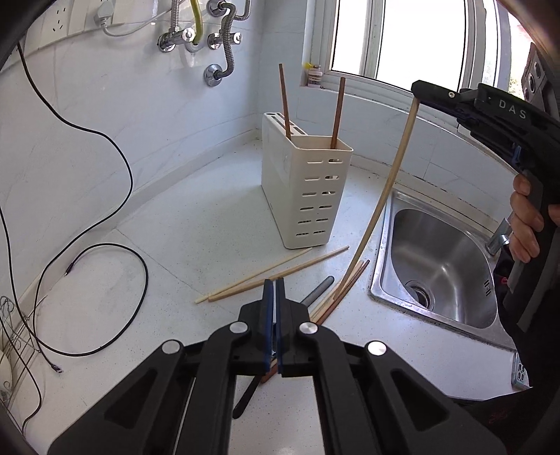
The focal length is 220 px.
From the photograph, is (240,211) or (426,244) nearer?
(240,211)

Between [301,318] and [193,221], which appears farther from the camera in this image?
[193,221]

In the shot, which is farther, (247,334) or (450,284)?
(450,284)

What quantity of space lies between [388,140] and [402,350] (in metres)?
0.549

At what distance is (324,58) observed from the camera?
501mm

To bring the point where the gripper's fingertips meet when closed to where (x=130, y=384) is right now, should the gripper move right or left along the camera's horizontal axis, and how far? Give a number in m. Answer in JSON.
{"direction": "left", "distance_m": 0.045}

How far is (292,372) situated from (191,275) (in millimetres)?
266

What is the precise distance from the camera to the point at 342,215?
0.424m

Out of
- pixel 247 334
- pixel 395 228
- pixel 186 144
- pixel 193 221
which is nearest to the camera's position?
pixel 247 334

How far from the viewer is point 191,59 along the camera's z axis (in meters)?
0.337

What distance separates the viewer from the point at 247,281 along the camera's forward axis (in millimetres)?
298

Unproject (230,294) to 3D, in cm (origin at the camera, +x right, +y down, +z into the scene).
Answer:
(-6.3, 7.9, 27.7)

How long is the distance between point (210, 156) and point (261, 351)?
579mm

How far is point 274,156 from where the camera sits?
32.3 cm

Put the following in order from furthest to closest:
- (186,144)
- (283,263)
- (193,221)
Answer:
1. (186,144)
2. (193,221)
3. (283,263)

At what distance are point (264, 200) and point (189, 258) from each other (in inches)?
7.65

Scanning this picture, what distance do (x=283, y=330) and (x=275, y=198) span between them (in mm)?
299

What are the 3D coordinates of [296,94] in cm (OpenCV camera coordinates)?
(6.1, -43.7, 56.4)

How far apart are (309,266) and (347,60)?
2.169ft

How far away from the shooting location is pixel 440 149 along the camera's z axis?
0.450 metres

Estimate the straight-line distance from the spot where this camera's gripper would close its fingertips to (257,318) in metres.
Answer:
0.047

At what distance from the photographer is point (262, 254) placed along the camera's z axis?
0.336m

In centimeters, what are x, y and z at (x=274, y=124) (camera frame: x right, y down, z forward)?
(-0.4, -17.4, 30.7)

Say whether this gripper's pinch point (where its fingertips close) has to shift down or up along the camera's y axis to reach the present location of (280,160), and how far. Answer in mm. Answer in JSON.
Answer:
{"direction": "up", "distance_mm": 142}

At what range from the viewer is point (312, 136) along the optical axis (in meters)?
0.272

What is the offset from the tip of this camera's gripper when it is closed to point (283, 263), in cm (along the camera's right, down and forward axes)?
(1.0, 0.8, 19.6)

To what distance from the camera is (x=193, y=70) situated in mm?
360
